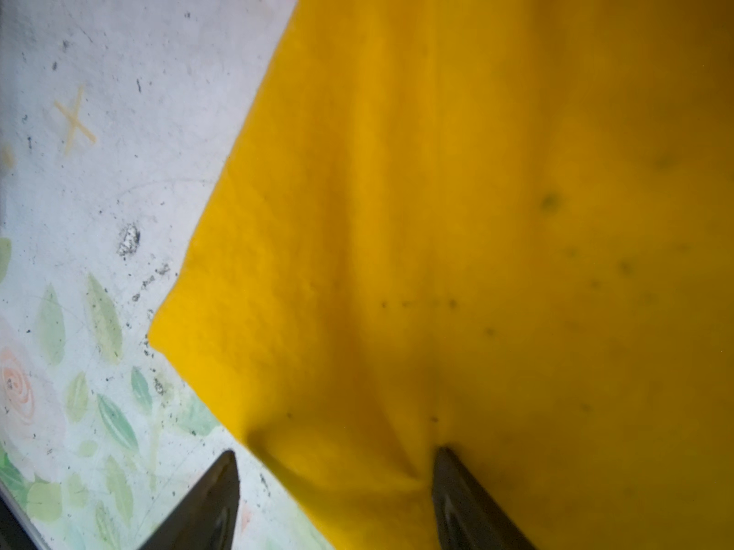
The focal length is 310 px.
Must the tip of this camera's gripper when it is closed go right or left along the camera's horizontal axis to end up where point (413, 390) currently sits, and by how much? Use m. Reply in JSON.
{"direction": "right", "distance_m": 0.024}

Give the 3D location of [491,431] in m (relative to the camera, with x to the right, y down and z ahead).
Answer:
(0.034, 0.041, 0.087)

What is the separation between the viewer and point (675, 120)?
71mm

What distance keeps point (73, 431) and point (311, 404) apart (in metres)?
0.181

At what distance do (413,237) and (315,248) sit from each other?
29 millimetres

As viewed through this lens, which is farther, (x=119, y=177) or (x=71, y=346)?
(x=71, y=346)

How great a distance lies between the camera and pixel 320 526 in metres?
0.102

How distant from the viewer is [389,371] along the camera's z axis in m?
0.092

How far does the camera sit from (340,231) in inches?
3.59

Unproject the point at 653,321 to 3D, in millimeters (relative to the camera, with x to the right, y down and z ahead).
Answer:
(64, 10, 76)

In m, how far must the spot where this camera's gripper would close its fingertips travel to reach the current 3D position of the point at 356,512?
0.021

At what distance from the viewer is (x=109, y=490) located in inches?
6.26

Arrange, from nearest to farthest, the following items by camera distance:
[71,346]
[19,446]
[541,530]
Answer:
[541,530] < [71,346] < [19,446]

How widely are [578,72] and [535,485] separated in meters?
0.095

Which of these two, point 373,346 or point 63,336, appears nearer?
point 373,346

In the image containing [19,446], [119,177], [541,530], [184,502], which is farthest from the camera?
[19,446]

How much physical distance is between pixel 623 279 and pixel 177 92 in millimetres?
151

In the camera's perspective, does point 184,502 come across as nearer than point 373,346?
Yes

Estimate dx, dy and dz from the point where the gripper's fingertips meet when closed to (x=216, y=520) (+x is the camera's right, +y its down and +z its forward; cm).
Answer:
(-2.6, 0.1, -2.3)

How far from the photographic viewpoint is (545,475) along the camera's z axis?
85 millimetres

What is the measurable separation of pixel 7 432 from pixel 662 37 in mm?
375

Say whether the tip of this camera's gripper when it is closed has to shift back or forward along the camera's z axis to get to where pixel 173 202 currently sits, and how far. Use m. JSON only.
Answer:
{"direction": "forward", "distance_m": 0.029}

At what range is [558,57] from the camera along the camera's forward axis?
74mm

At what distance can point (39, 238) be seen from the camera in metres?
0.151

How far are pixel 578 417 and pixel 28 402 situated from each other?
29.6 cm

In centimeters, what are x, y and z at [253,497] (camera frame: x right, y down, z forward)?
(-5.0, 9.1, 12.5)

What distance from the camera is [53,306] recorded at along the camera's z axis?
15.5 cm
